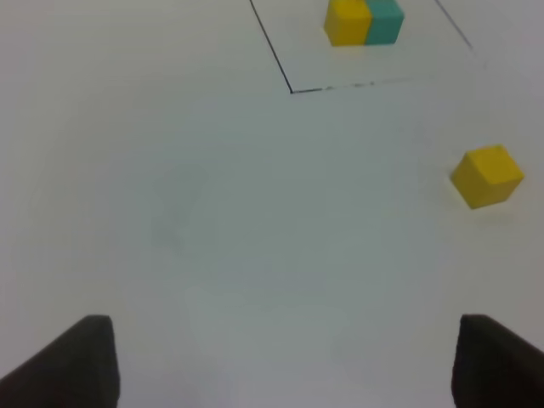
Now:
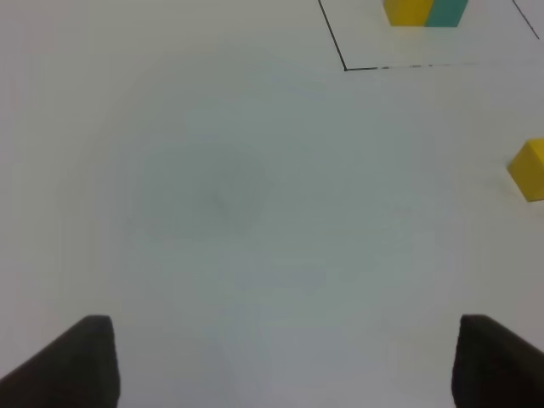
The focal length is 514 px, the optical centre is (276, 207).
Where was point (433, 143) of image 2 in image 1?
[379, 159]
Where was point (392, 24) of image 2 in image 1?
[333, 44]
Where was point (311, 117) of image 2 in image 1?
[261, 142]
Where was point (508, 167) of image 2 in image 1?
[451, 177]
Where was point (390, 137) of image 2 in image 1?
[339, 156]
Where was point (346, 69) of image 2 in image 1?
[292, 91]
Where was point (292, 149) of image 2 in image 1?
[245, 175]
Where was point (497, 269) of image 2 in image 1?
[447, 277]
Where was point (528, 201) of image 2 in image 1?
[471, 208]
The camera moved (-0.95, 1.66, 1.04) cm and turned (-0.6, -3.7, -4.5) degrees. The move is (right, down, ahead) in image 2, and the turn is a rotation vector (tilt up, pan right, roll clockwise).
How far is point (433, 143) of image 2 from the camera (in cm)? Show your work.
Match in image 1: (379, 159)
Lens distortion: small
Without the rotation = (379, 159) rotated by (0.6, 3.7, 4.5) degrees = (418, 162)
Parallax in y = 162 - 143 = 19 px
Pixels from centre = 162 - 207 = -45 px
Depth = (focal length · move down - pixels from centre · move ahead) / parallax = (514 · 1.66 - (-45) · 1.04) / 19 = (853.24 - (-46.8)) / 19 = 900.04 / 19 = 47.4 cm
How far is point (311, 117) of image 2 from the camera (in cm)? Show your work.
Match in image 1: (261, 142)
Lens distortion: small
Without the rotation = (261, 142) rotated by (0.6, 3.7, 4.5) degrees = (300, 137)
Parallax in y = 137 - 117 = 20 px
Pixels from centre = 137 - 207 = -70 px
Depth = (focal length · move down - pixels from centre · move ahead) / parallax = (514 · 1.66 - (-70) · 1.04) / 20 = (853.24 - (-72.8)) / 20 = 926.04 / 20 = 46.3 cm
